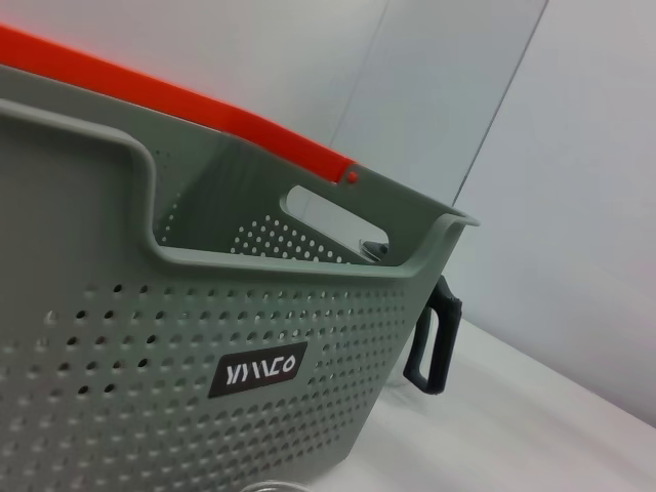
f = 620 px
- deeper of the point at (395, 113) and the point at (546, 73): The point at (546, 73).
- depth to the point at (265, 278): 0.26 m.
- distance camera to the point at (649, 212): 0.85 m.
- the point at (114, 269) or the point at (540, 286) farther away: The point at (540, 286).
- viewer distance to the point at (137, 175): 0.19 m.
